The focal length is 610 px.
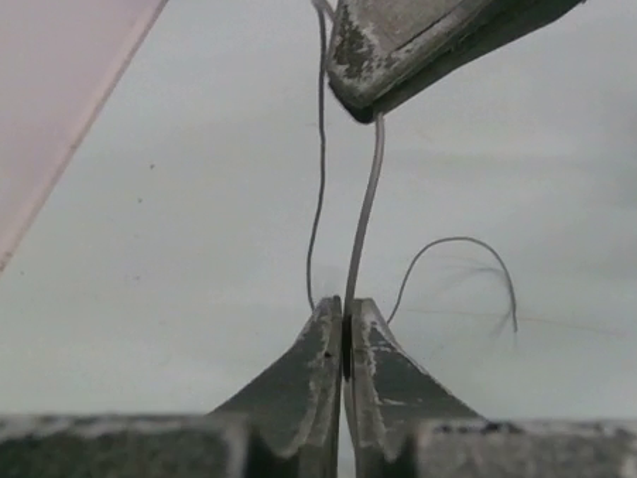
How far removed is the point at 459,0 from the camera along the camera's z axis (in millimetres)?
124

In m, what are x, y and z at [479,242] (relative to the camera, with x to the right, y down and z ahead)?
(0.126, 0.003, 0.469)

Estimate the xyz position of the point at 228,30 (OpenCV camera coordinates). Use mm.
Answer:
(-111, -258, 760)

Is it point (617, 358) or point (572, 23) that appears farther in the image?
point (572, 23)

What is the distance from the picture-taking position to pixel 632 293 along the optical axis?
40.5 centimetres

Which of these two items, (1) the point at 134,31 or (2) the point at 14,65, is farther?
(1) the point at 134,31

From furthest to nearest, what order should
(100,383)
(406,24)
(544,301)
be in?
(100,383) → (544,301) → (406,24)

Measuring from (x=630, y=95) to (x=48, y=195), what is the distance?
0.634 meters

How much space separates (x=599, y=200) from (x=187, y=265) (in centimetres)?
36.1

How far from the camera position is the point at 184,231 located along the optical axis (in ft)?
1.956

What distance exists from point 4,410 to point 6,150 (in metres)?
0.293

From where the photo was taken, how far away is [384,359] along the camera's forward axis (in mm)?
101

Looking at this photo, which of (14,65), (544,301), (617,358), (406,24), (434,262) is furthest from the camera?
(14,65)

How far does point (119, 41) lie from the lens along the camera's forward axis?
82.5 centimetres

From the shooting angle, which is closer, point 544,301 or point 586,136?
point 544,301

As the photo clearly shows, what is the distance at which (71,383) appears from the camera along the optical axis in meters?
0.548

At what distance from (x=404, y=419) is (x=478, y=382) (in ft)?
1.177

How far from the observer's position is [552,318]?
416mm

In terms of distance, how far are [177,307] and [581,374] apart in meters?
0.338

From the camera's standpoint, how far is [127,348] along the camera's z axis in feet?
1.785

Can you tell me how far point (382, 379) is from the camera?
3.61 inches

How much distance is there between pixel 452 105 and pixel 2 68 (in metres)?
0.492

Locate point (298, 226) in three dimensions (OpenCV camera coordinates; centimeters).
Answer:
(-1.7, -1.1, 54.5)
